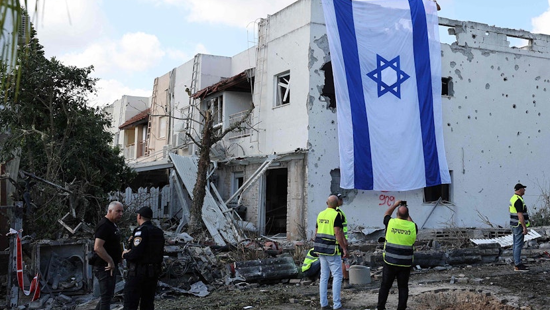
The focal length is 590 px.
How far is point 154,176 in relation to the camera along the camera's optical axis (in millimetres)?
24401

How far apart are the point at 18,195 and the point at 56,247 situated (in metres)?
1.84

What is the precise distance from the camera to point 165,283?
1136 centimetres

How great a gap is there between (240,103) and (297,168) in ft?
16.4

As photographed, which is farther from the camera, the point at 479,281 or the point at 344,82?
the point at 344,82

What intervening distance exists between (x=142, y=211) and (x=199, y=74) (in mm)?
18004

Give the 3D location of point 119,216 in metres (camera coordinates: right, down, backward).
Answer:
(-2.02, 0.80, -7.62)

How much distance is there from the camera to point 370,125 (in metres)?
18.3

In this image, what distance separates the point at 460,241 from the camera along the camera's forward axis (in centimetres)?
1741

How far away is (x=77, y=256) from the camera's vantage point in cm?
1067

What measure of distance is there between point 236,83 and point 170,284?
1089 cm

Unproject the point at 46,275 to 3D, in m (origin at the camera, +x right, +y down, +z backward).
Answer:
(-4.04, 2.12, -10.37)

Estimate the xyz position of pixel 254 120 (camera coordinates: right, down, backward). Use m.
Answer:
(-0.73, -1.20, -20.38)

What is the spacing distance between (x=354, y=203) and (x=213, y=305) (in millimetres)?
9256

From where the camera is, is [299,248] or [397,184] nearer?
[299,248]

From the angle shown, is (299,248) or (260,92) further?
(260,92)

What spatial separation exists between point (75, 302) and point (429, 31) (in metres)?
14.5

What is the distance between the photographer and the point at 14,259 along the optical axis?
31.8 feet

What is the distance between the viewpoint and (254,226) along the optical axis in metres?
20.0

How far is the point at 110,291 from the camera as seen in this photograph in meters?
7.45

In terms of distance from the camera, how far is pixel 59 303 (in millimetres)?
10101

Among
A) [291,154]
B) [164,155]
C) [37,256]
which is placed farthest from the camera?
[164,155]

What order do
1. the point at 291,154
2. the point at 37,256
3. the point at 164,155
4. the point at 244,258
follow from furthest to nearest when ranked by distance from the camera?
the point at 164,155 > the point at 291,154 > the point at 244,258 > the point at 37,256
